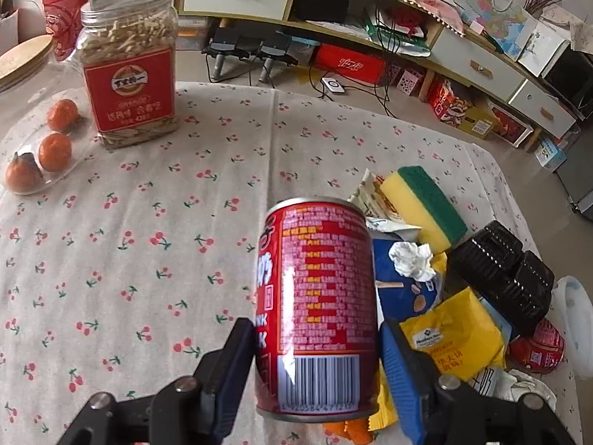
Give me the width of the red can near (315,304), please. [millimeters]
46 mm.
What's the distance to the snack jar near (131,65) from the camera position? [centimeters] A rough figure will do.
18 cm.
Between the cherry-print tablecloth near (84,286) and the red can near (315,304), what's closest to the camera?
The red can.
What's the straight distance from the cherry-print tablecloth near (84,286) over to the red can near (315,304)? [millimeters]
187 mm.
